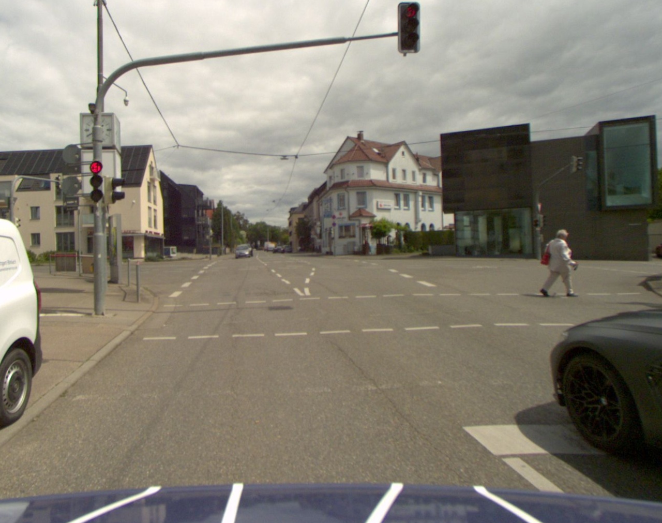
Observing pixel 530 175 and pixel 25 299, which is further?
pixel 530 175

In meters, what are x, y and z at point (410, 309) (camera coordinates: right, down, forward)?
(1.60, 1.04, 10.85)

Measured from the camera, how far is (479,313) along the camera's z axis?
10474 mm

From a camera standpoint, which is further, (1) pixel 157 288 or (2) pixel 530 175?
(2) pixel 530 175

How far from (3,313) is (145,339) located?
4.55m

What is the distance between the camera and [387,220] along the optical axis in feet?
174

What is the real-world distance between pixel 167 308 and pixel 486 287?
9.61 metres

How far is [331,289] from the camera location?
14692 mm

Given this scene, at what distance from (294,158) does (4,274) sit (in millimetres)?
28261

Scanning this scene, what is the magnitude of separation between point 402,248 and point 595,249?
16.9m

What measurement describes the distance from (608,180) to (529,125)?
635 cm

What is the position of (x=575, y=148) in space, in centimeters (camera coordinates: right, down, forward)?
(1695, -816, 3772)

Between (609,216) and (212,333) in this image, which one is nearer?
(212,333)

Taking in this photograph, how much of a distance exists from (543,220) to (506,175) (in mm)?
4261

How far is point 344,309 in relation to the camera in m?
11.0

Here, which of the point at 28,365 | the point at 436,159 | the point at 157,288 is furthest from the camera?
the point at 436,159

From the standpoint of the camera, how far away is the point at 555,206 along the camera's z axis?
38115 millimetres

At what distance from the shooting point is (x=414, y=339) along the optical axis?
26.3ft

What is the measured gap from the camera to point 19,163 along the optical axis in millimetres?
46022

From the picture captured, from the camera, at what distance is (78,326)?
27.4ft

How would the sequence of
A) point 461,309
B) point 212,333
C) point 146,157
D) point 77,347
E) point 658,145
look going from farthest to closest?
point 146,157, point 658,145, point 461,309, point 212,333, point 77,347

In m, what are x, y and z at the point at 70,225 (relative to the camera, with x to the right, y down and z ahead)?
(-26.82, -3.63, 44.11)

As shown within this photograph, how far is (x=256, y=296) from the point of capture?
13717 mm
